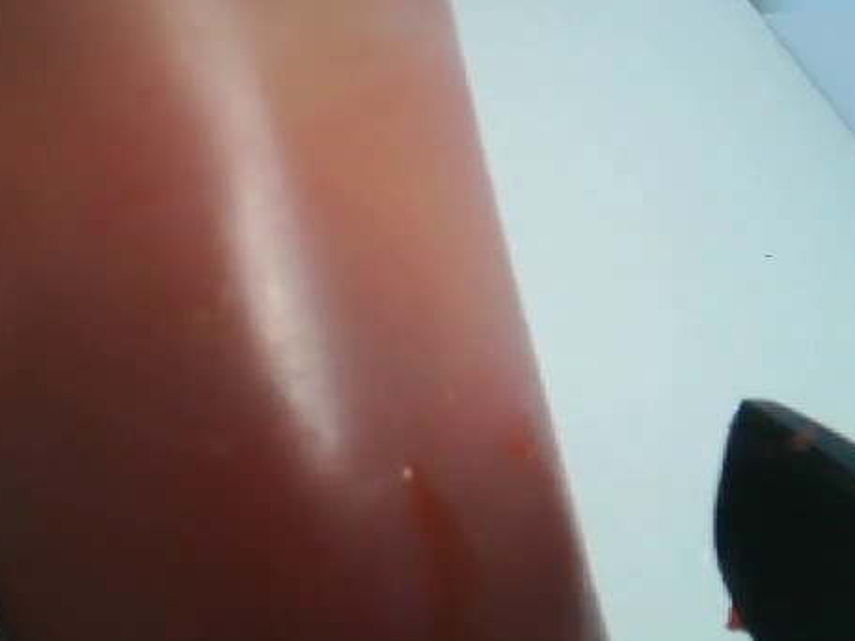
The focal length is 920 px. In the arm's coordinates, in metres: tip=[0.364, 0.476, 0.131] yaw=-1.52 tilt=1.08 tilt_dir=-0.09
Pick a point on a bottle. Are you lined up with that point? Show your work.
Bottle: pixel (217, 315)
Where the gripper would land if it went straight down: (355, 514)
Error right in the picture ≈ -0.026 m
Error up in the picture ≈ -0.007 m (measured parallel to the ground, though from here the point appears above the landing spot)
Picture right, in the arm's axes = (cos(yaw), sin(yaw)) = (cos(-1.52), sin(-1.52)) = (0.051, -0.999)
Picture up, in the arm's axes = (-sin(yaw), cos(yaw)) = (0.999, 0.051)
Move = error right · picture right + error up · picture up = -0.026 · (0.051, -0.999) + (-0.007) · (0.999, 0.051) = (-0.008, 0.026) m
New position = tip + move = (0.364, 0.476) + (-0.008, 0.026) = (0.356, 0.502) m
Length of the move = √((-0.008)² + 0.026²) = 0.027 m
Lined up (within 0.02 m)? 0.027 ≥ 0.02, so no
